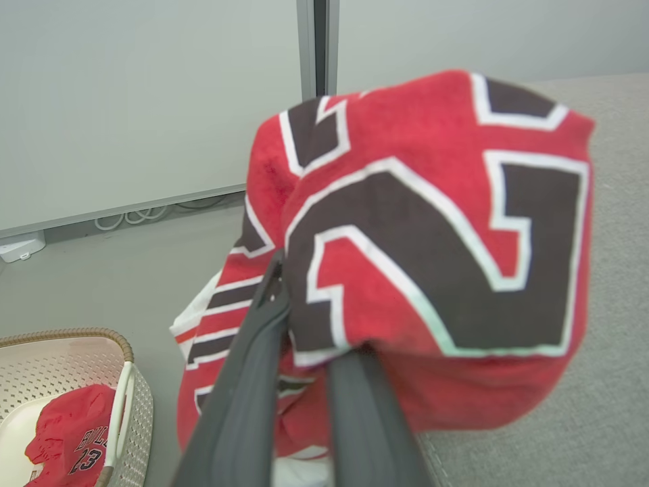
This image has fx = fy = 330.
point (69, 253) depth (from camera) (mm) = 725
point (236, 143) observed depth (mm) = 695
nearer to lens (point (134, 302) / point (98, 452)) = point (98, 452)
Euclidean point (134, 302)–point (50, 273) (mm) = 242
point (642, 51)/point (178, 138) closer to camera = point (178, 138)
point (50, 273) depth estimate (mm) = 684
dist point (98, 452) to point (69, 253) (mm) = 527
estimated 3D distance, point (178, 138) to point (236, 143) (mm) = 117
